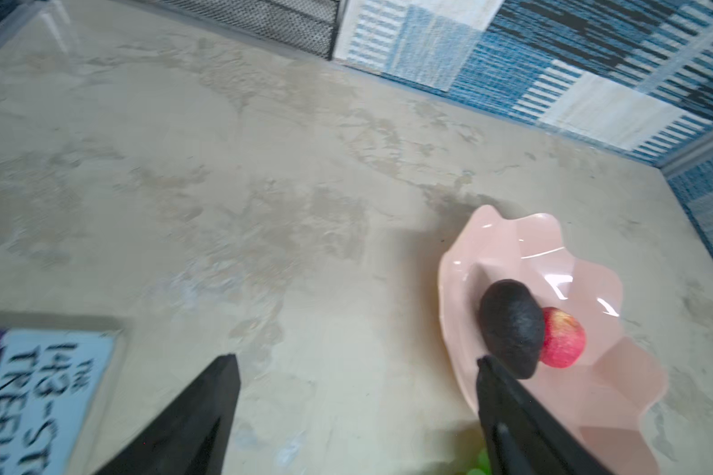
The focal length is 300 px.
### The wide shiny pink bowl at (599, 395) from the dark oval avocado at (509, 314), distance, in inches?
5.3 inches

### In this image, is the dark oval avocado narrower than 5 inches? (yes/no)
yes

### Need depth of the small red apple from the camera. Answer in inches.
12.1 inches

